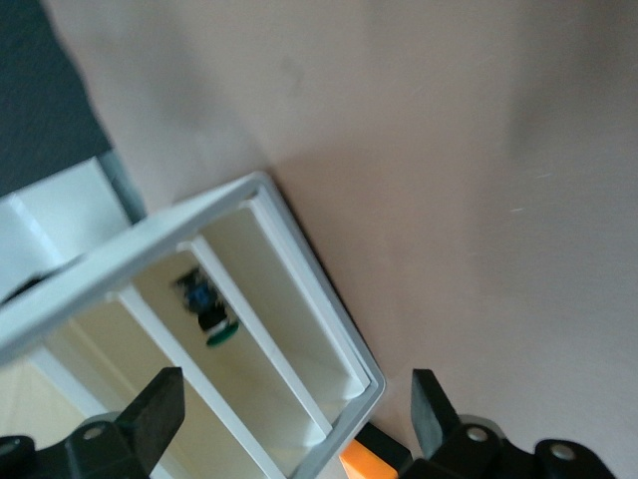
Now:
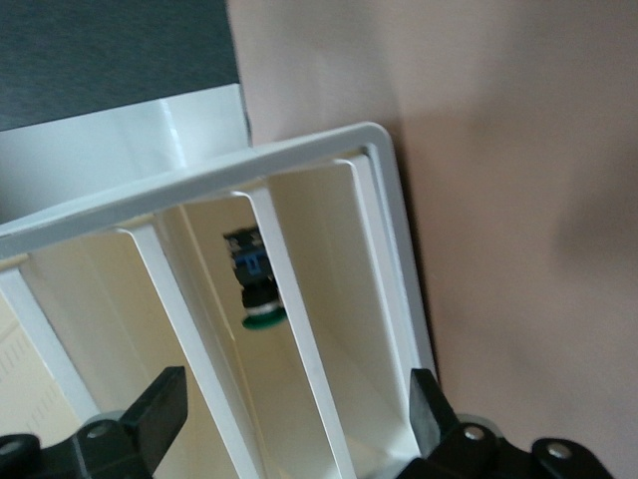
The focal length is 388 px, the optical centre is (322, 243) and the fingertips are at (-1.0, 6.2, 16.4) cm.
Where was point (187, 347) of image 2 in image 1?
[178, 364]
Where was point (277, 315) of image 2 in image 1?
[229, 330]
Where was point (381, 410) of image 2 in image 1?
[329, 374]
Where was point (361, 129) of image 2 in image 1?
[253, 176]
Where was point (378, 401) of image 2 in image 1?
[325, 370]
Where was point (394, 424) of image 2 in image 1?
[342, 379]
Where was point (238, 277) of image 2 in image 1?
[193, 310]
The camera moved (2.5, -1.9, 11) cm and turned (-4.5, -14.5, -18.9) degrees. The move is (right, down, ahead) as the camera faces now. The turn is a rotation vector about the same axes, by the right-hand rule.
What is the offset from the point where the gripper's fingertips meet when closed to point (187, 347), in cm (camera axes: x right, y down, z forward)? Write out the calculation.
Match in image 1: (178, 364)
Lens distortion: small
With the camera's turn undone = (178, 364) rotated by (4.5, 14.5, 18.9) degrees = (259, 292)
Disparity in x = 259 - 187 = 72 px
Pixels from centre = 259 - 322 = -63 px
Depth = (focal length · move right - pixels from centre · move ahead) / disparity = (388 · 2.5 - (-63) · 11) / 72 = (970 - (-693)) / 72 = 1663 / 72 = 23.1 cm
Right of the camera = (x - centre x) · depth / focal length = (187 - 322) · 23.1 / 388 = -8.0 cm
Down from the camera = (y - centre y) · depth / focal length = (347 - 243) · 23.1 / 388 = 6.2 cm
Offset = (right, down, depth) - fingertips = (-8.0, 6.2, 23.1) - (-1.0, 6.2, 16.4) = (-7.0, 0.0, 6.7) cm
If I closed now, would that point be between the fingertips? no
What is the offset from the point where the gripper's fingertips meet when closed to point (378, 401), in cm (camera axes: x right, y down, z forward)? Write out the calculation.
Match in image 1: (325, 370)
Lens distortion: small
With the camera's turn undone = (325, 370) rotated by (4.5, 14.5, 18.9) degrees = (385, 350)
Disparity in y = 350 - 401 = -51 px
Pixels from centre = 350 - 243 = 107 px
Depth = (focal length · move down - pixels from centre · move ahead) / disparity = (388 · (-1.9) - 107 · 11) / (-51) = (-737.2 - 1177) / (-51) = -1914.2 / (-51) = 37.5 cm
Right of the camera = (x - centre x) · depth / focal length = (378 - 322) · 37.5 / 388 = 5.4 cm
Down from the camera = (y - centre y) · depth / focal length = (401 - 243) · 37.5 / 388 = 15.3 cm
Offset = (right, down, depth) - fingertips = (5.4, 15.3, 37.5) - (-1.0, 6.2, 16.4) = (6.4, 9.1, 21.1) cm
If I closed now, would that point be between the fingertips? no
